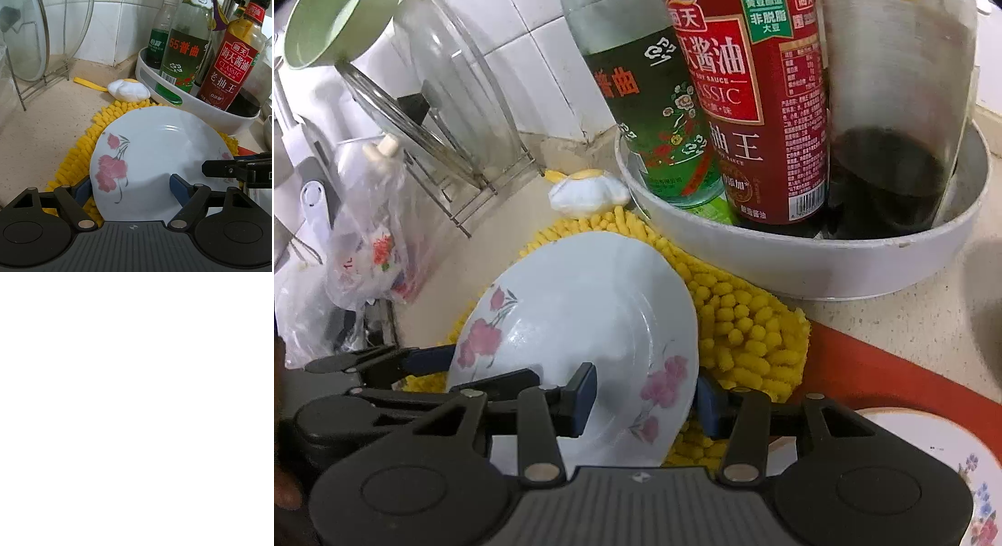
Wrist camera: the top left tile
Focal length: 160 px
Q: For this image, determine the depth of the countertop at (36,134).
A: 197 millimeters
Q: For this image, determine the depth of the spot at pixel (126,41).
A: 270 millimeters
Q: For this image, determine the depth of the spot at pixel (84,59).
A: 282 millimeters
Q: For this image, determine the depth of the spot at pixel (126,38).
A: 263 millimeters
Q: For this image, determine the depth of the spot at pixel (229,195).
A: 77 millimeters
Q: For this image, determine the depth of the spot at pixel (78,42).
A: 225 millimeters
